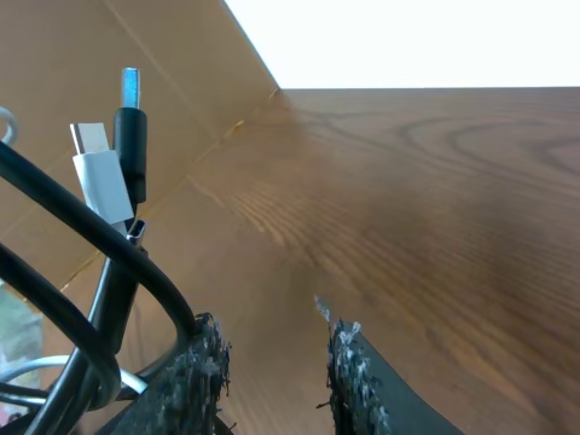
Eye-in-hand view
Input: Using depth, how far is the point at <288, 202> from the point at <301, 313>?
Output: 23 centimeters
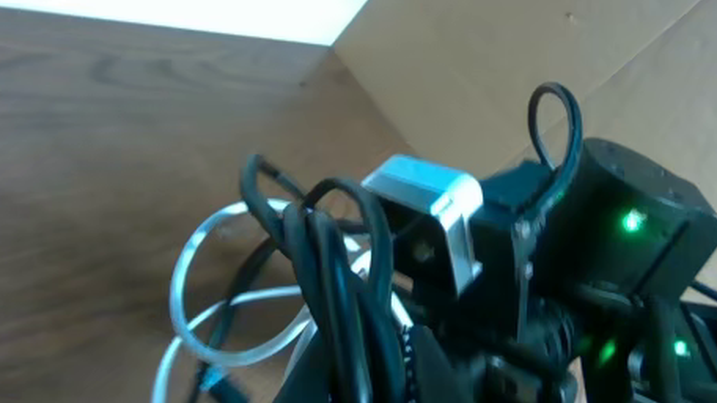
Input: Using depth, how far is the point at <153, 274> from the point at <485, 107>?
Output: 65 centimeters
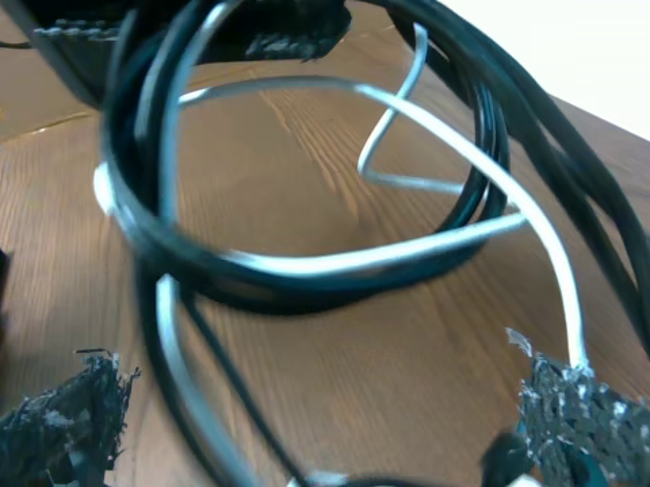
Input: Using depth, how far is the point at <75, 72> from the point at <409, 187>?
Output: 42 centimeters
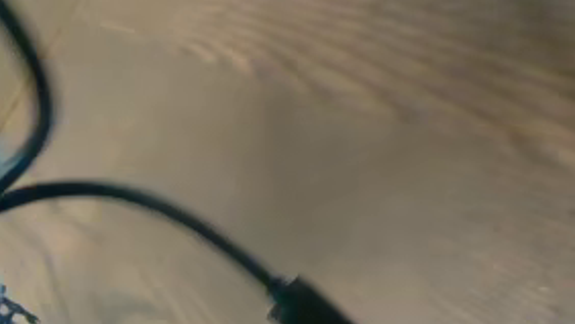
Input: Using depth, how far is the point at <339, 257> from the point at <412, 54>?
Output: 13 centimeters
